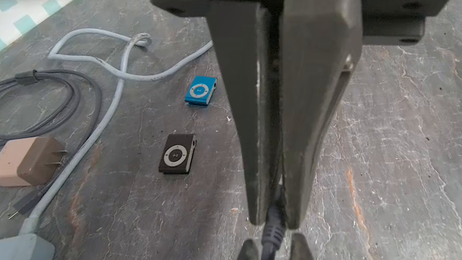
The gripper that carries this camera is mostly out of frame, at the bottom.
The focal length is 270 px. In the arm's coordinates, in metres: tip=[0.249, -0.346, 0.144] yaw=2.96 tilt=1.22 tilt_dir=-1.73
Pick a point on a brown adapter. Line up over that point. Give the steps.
Brown adapter: pixel (26, 163)
Spot straight below the gripper: (271, 252)
Offset right in the image ≈ -0.240 m
Offset up in the image ≈ 0.105 m
Image right, in the arm's axes = (cos(yaw), sin(yaw)) = (cos(2.96), sin(2.96)) = (-0.984, 0.181)
Image up, in the arm's axes = (-sin(yaw), cos(yaw)) = (-0.181, -0.984)
Move = offset right * image right + offset up * image up = -0.240 * (-0.984, 0.181) + 0.105 * (-0.181, -0.984) = (0.217, -0.147) m
Target = tip + move = (0.249, -0.346) + (0.217, -0.147) = (0.466, -0.493) m
Length of the move = sqrt(0.217^2 + (-0.147)^2) = 0.262 m
Lined up to begin with (within 0.02 m)? 0.262 >= 0.02, so no
